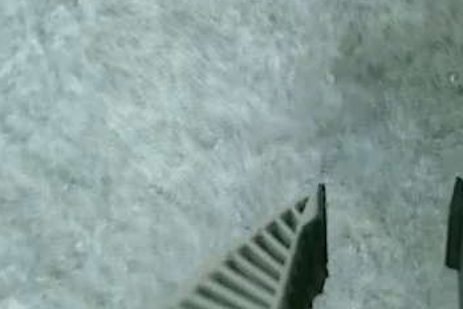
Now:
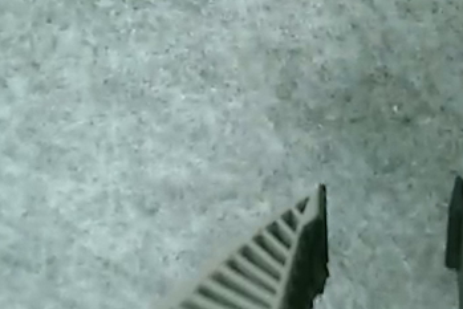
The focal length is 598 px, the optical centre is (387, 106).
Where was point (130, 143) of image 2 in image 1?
[192, 77]
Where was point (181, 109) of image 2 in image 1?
[247, 50]
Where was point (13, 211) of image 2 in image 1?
[72, 132]
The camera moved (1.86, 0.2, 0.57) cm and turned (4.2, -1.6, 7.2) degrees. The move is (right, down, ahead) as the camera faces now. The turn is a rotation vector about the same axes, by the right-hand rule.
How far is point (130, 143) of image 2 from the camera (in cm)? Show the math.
In image 1: (192, 77)
Lens distortion: small
With the camera's turn undone = (192, 77) rotated by (-4.2, 1.6, -7.2) degrees = (211, 144)
Disparity in x = 211 - 130 = 81 px
Pixels from centre = 211 - 387 = -176 px
Depth = (focal length · move right - pixels from centre · move ahead) / disparity = (598 · 1.86 - (-176) · 0.57) / 81 = (1112.28 - (-100.32)) / 81 = 1212.6 / 81 = 15.0 cm
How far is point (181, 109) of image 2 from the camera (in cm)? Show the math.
In image 1: (247, 50)
Lens distortion: small
With the camera's turn undone = (247, 50) rotated by (-4.2, 1.6, -7.2) degrees = (262, 111)
Disparity in x = 262 - 181 = 81 px
Pixels from centre = 262 - 387 = -125 px
Depth = (focal length · move right - pixels from centre · move ahead) / disparity = (598 · 1.86 - (-125) · 0.57) / 81 = (1112.28 - (-71.25)) / 81 = 1183.53 / 81 = 14.6 cm
